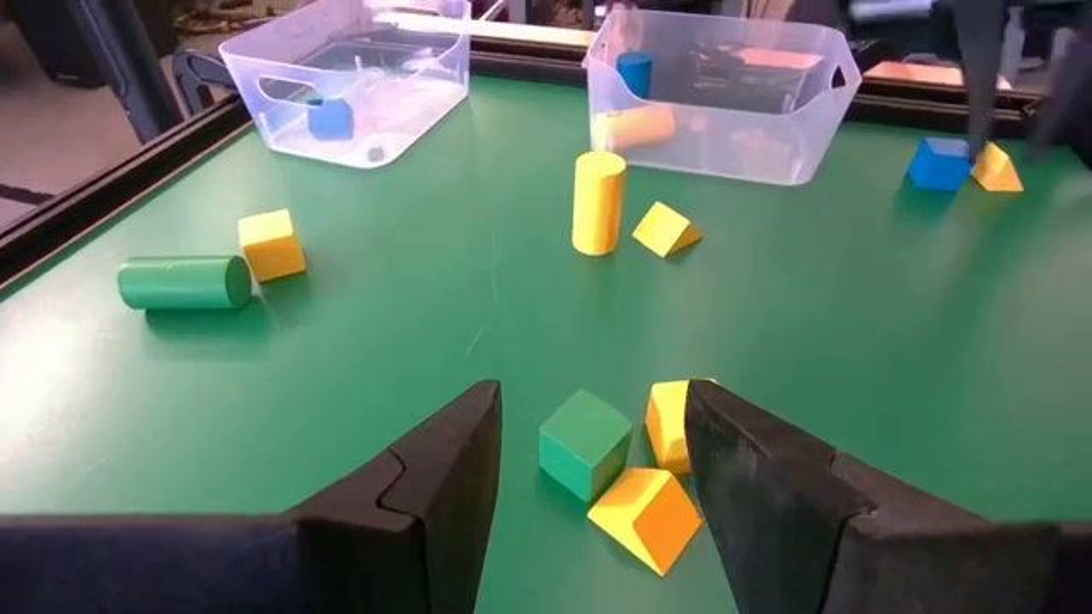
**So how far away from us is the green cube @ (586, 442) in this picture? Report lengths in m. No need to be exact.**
0.23

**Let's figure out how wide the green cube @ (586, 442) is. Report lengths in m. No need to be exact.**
0.04

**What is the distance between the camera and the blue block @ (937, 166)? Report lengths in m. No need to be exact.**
0.42

